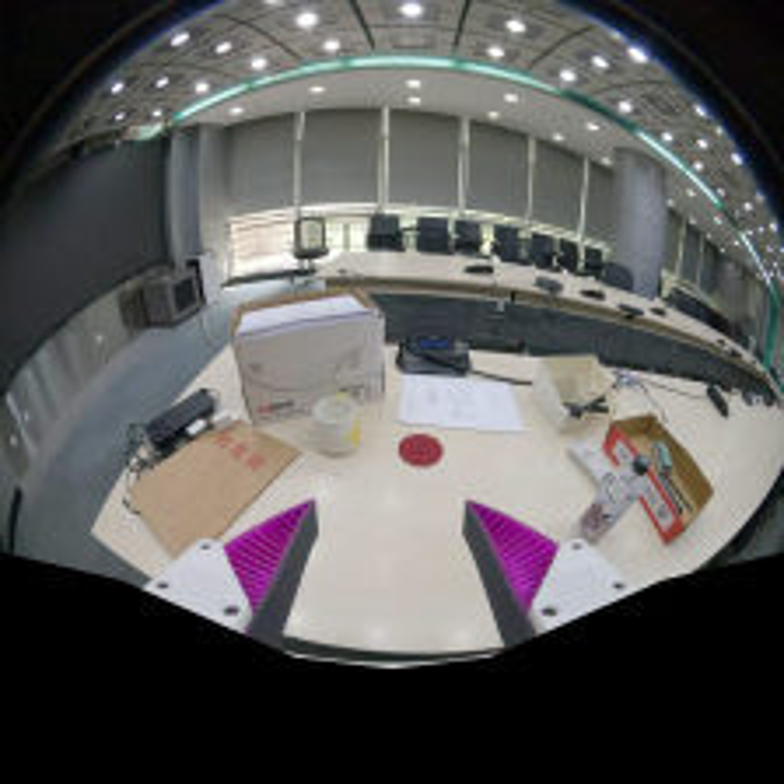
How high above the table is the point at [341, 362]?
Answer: 128 millimetres
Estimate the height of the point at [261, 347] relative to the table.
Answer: 195 millimetres
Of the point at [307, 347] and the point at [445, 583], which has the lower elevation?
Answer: The point at [445, 583]
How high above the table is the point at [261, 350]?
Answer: 188 millimetres
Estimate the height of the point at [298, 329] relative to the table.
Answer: 219 millimetres
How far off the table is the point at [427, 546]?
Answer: 0 millimetres
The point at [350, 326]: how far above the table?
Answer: 209 millimetres
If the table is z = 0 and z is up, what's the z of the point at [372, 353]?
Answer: 136 millimetres
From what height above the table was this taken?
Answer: 448 millimetres
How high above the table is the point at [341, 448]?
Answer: 22 millimetres
